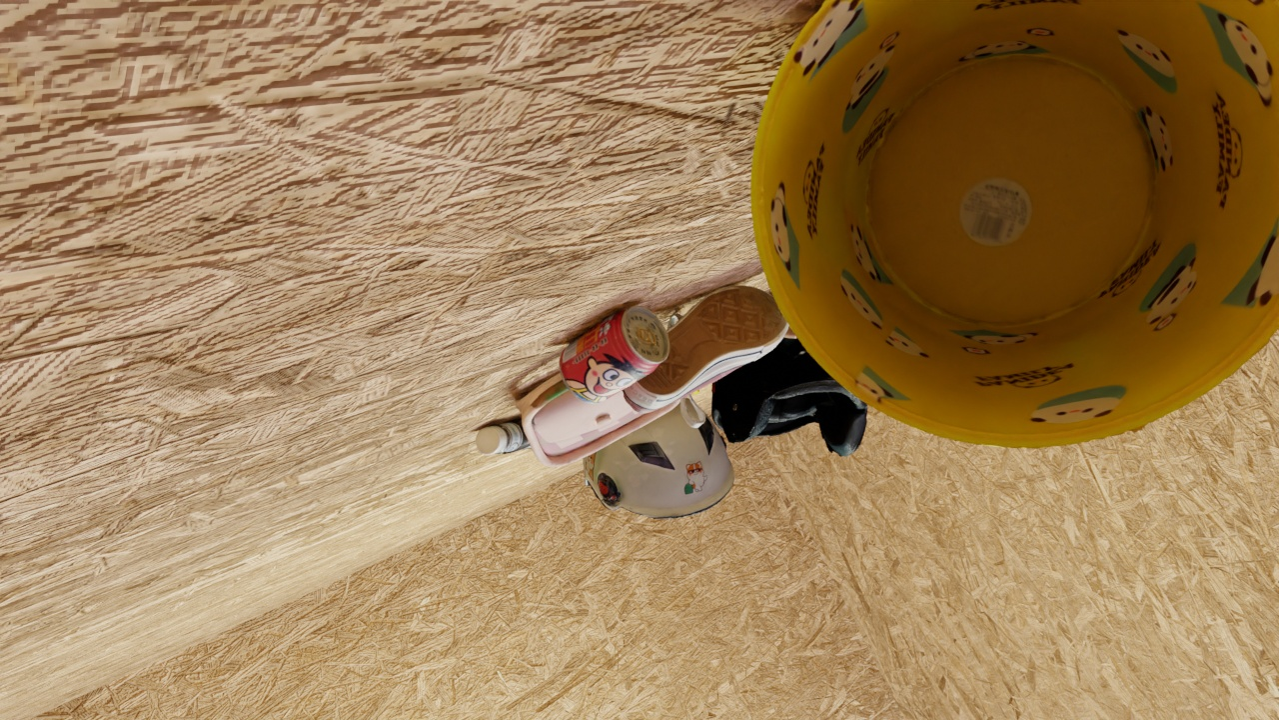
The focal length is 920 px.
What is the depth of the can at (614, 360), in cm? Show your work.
Endpoints: (566, 385), (663, 323)
True size ≈ 11.1 cm
Size in the image = √((663 - 566)² + (385 - 323)²) = 115 px
Depth = focal length · true size / size in the image = 920 · 11.1 / 115 = 88.8 cm
